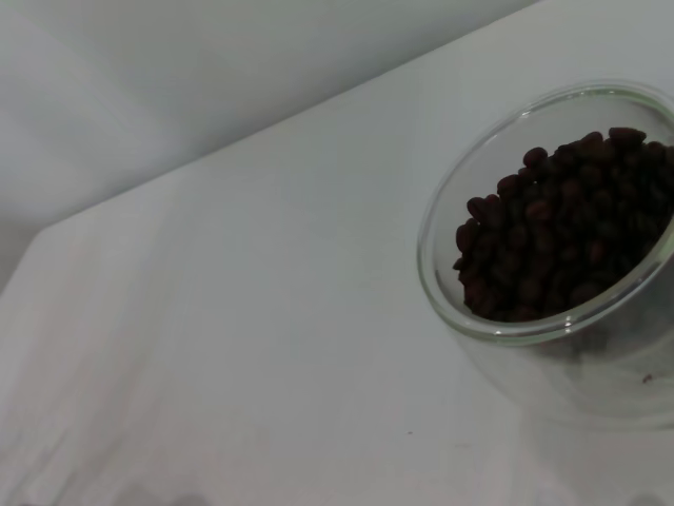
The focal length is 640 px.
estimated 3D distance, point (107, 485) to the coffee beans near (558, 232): 35 cm
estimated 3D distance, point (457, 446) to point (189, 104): 41 cm
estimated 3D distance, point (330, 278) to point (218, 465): 12 cm
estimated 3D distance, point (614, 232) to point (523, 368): 8 cm
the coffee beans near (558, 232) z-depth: 20 cm
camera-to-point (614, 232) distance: 19 cm
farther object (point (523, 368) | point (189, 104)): Point (189, 104)
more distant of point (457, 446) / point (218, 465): Point (218, 465)
